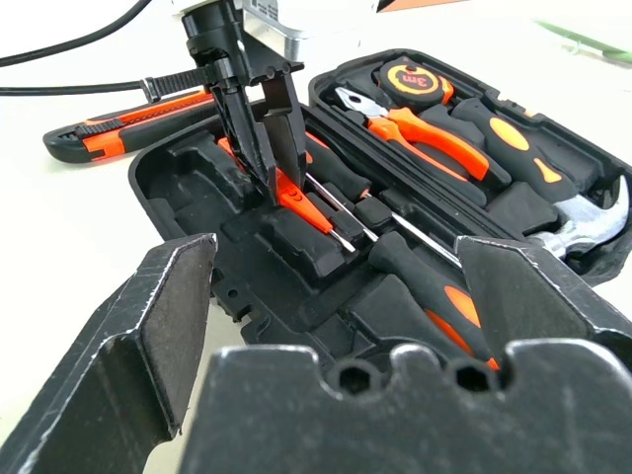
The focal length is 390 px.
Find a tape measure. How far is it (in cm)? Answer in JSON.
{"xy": [411, 79], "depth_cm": 33.1}
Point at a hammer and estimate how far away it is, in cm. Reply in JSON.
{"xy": [582, 222], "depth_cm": 24.6}
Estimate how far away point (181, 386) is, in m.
0.07
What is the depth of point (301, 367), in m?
0.05
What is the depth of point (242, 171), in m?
0.25
